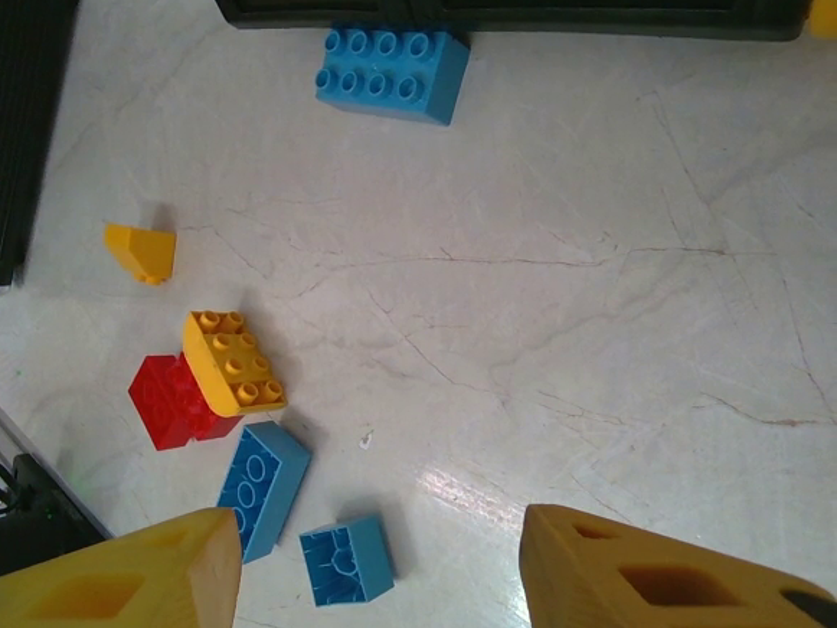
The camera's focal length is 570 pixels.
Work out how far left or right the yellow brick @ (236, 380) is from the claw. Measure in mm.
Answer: Left 68 mm
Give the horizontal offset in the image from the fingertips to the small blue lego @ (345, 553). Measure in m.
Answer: Left 0.013 m
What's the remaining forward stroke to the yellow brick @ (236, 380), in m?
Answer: About 0.173 m
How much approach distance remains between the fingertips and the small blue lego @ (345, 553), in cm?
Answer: About 11.4 cm
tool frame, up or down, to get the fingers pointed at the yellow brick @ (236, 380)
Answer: Down
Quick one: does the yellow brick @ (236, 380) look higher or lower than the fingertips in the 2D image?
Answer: Higher
